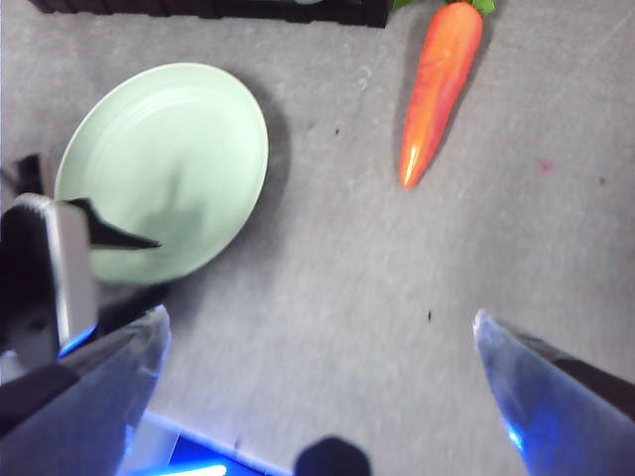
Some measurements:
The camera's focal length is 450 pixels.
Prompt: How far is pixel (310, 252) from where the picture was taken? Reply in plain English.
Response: The z-distance from the camera to pixel (310, 252) is 348mm.

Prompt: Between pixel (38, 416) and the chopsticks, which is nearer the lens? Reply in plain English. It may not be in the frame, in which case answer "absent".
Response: absent

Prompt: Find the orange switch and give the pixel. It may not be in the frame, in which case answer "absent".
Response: absent

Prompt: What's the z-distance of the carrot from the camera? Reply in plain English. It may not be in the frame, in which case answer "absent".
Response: Along the camera's viewing axis, the carrot is 328mm out.

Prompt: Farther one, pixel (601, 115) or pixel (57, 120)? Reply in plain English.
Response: Between pixel (601, 115) and pixel (57, 120), the greater distance from the camera belongs to pixel (57, 120).

